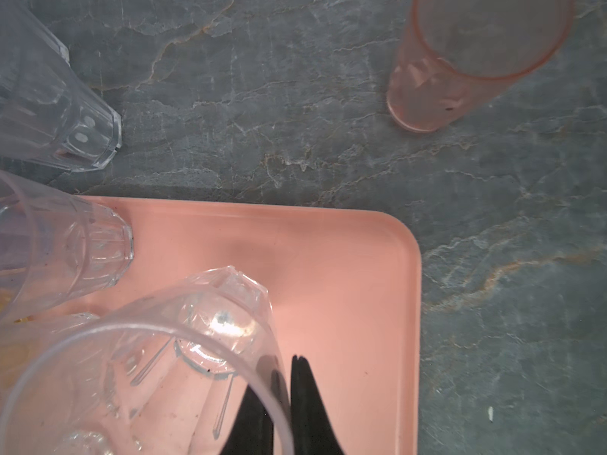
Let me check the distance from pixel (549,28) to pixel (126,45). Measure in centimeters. Approximately 30.7 centimeters
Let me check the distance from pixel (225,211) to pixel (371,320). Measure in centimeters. Approximately 13.8 centimeters
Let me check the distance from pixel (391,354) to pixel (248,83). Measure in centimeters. Approximately 23.6 centimeters
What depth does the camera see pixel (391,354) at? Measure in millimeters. Approximately 197 millimeters
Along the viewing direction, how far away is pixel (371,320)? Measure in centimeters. Approximately 19.9 centimeters
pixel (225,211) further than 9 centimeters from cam Yes
